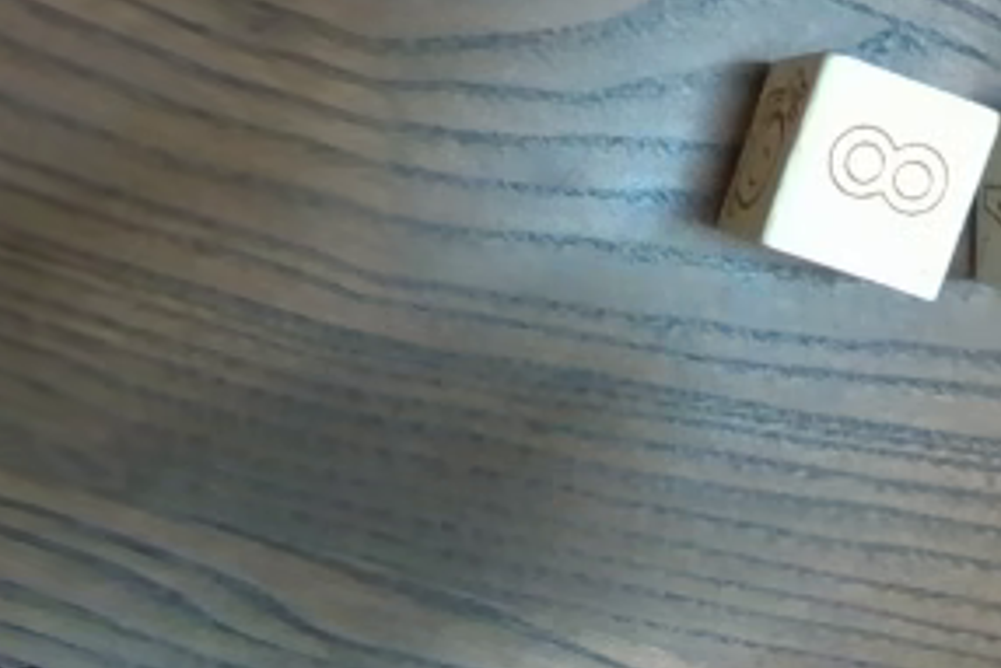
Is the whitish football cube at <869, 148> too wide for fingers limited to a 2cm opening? yes
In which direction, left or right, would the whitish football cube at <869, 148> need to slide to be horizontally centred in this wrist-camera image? left
